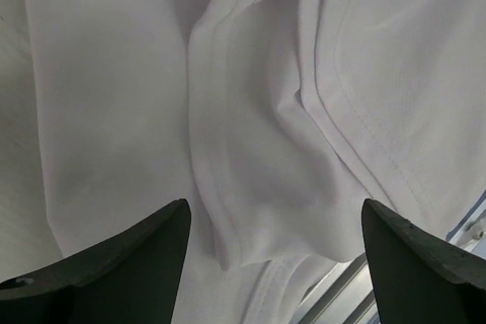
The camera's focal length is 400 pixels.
1. What's the forward offset of the white t-shirt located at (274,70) from the fingertips along the tool axis? A rough figure will do.
about 71mm
